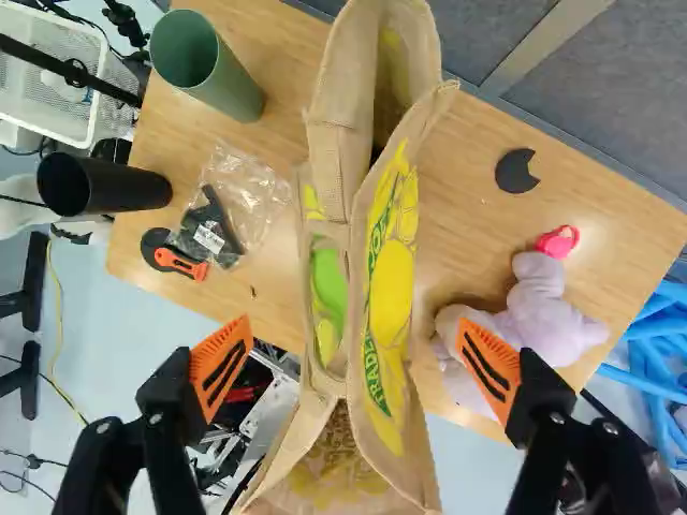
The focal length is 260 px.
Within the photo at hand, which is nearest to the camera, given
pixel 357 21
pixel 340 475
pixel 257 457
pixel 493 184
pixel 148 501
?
pixel 357 21

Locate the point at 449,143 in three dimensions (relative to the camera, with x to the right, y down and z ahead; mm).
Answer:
(169, -220, 453)

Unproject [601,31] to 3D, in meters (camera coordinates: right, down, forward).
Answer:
(0.274, -0.261, 0.267)

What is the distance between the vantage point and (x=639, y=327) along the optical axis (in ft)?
3.392

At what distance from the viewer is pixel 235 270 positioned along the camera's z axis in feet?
1.730

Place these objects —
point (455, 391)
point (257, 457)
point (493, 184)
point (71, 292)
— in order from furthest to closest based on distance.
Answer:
point (71, 292) > point (257, 457) > point (493, 184) > point (455, 391)

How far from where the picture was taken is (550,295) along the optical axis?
0.423 meters

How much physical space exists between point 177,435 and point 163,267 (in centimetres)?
54.5

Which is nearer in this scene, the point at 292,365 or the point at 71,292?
the point at 292,365

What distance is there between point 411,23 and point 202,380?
269 millimetres

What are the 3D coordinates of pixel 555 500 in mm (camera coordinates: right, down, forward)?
(63, 73, 77)

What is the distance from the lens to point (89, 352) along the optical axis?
140.2 centimetres

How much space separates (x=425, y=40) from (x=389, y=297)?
30.4 cm

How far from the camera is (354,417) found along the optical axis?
0.238m

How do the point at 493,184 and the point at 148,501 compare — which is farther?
the point at 148,501

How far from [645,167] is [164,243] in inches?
36.52

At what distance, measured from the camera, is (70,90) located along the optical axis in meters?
0.486

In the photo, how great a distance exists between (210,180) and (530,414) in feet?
1.830

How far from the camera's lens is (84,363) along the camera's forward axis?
1.420 metres

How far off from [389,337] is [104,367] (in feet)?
6.045

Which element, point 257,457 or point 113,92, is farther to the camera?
point 257,457

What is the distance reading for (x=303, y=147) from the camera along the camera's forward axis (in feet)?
1.526

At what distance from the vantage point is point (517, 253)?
49.2cm
